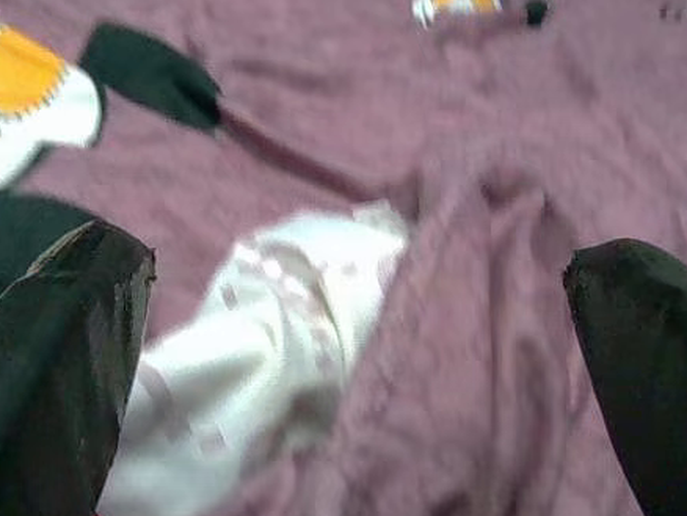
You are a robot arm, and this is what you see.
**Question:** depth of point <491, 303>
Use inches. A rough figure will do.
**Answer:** 7 inches

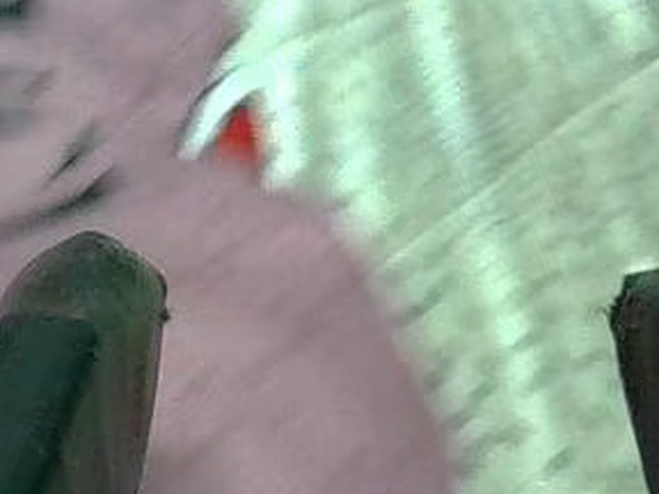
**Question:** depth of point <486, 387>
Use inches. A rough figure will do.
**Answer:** 11 inches

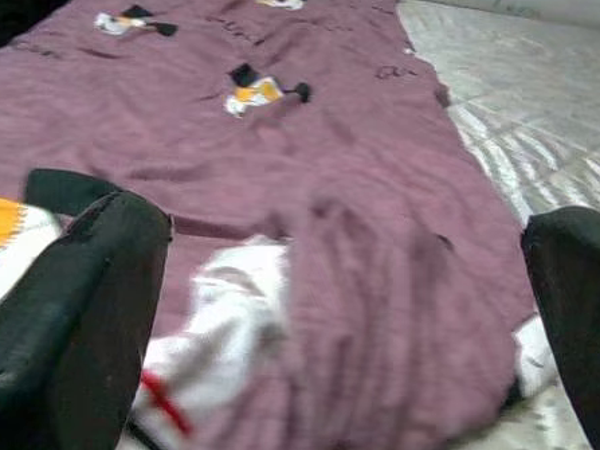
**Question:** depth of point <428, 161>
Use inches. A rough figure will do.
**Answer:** 22 inches

